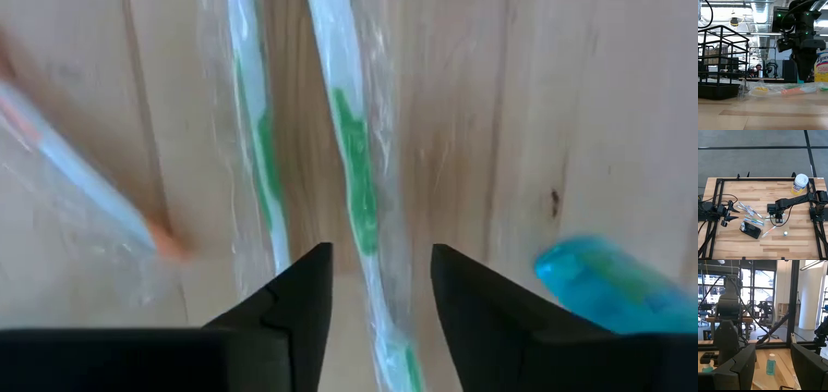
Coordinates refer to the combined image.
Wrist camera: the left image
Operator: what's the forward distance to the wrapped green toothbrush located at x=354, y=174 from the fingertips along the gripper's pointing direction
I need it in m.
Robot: ~0.025 m
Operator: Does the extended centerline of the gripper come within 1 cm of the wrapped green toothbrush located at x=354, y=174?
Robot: No
